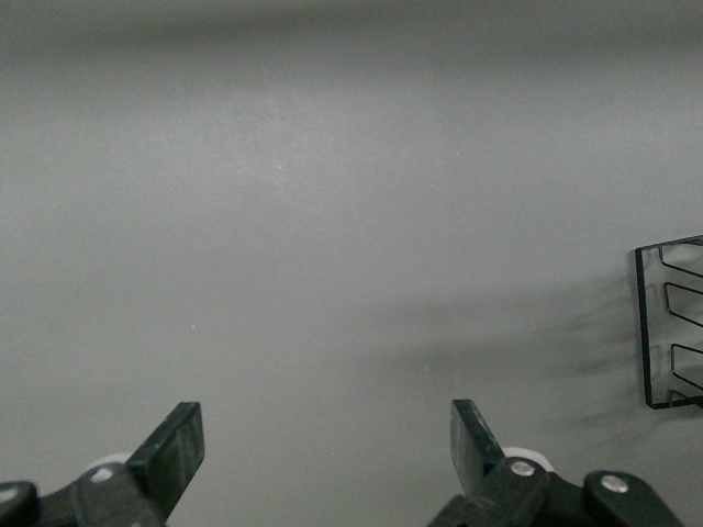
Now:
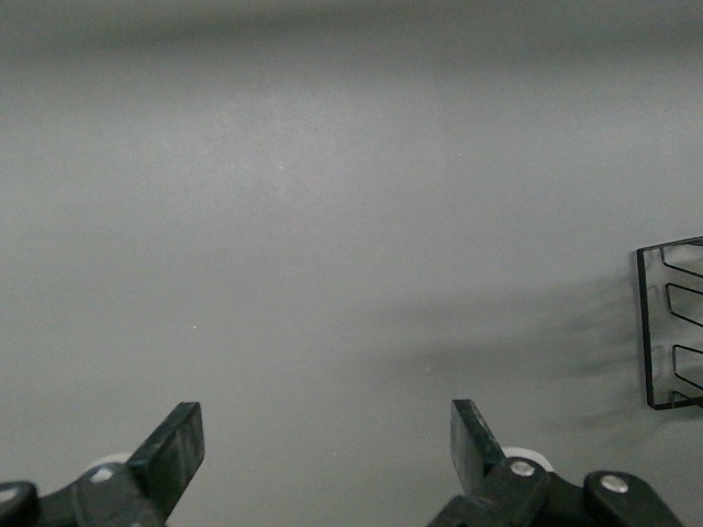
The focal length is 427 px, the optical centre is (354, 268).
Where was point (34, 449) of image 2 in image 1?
[32, 449]
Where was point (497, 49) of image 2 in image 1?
[495, 49]
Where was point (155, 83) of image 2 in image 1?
[153, 83]
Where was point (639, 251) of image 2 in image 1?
[638, 251]
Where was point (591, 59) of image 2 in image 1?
[589, 59]
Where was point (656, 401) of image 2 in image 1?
[654, 400]
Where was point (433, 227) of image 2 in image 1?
[431, 227]
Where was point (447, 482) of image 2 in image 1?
[447, 482]
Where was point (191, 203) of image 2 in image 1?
[189, 203]
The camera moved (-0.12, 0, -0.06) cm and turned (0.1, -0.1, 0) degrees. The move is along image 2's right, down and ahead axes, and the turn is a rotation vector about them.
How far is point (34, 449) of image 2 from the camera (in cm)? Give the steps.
Match in image 1: (32, 449)
Lens distortion: small
Corrected for the turn = (32, 449) rotated by (-0.1, 0.1, 0) degrees = (33, 450)
Disparity in x = 33 - 34 = -1 px, too small to triangulate
Estimated depth ≈ 62.5 cm
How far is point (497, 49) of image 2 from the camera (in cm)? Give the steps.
Match in image 1: (495, 49)
Lens distortion: small
Corrected for the turn = (495, 49) rotated by (-0.1, 0.1, 0) degrees = (496, 50)
Disparity in x = 496 - 497 = -1 px, too small to triangulate
Estimated depth ≈ 53.0 cm
